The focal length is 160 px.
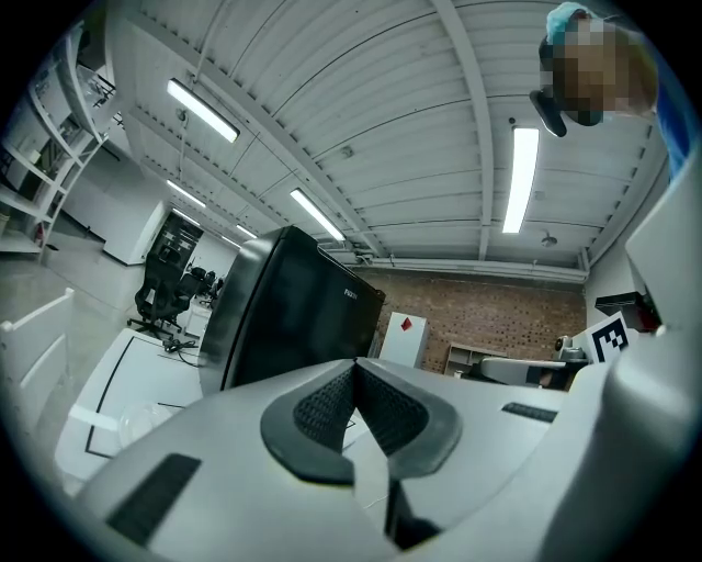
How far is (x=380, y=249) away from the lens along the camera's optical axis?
134.19 inches

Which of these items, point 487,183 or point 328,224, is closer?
point 487,183

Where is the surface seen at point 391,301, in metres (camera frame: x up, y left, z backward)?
(-0.468, -0.753, -3.174)

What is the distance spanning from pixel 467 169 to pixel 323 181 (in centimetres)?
179.5

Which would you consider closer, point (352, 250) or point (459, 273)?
point (459, 273)

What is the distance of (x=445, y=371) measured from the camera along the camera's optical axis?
2161mm

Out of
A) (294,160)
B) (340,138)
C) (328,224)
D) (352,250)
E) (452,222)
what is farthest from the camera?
(352,250)

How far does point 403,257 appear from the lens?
11.753 feet

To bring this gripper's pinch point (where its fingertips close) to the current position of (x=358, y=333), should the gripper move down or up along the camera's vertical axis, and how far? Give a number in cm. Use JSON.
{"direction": "down", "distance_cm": 11.4}

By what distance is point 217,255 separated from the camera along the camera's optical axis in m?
4.660

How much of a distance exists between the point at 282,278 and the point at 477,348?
2.929 metres

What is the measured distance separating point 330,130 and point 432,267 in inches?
101.98

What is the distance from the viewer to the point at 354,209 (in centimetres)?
265.6

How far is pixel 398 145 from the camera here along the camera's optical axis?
1416 millimetres

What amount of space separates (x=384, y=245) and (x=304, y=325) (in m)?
3.266

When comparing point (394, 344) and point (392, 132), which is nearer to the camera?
point (392, 132)

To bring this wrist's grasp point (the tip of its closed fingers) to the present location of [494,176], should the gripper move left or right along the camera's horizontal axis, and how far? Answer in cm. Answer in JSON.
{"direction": "right", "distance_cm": 148.5}

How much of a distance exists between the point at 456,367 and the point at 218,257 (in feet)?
22.782

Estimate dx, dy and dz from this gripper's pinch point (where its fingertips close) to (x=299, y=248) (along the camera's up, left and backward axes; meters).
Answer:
(0.111, 0.112, -0.206)

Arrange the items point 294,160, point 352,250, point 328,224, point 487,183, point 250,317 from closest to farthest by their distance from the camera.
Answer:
point 250,317
point 487,183
point 294,160
point 328,224
point 352,250

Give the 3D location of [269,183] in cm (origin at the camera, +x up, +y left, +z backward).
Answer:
(167.4, 148.7, -254.6)

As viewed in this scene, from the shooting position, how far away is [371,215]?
268.7 centimetres

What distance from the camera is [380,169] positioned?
5.859 feet

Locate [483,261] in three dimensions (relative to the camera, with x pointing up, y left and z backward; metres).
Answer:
(0.261, -2.169, -2.332)

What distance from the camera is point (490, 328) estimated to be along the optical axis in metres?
2.136

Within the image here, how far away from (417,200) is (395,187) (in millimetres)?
356

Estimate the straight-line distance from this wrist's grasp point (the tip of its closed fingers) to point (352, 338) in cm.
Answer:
37.9
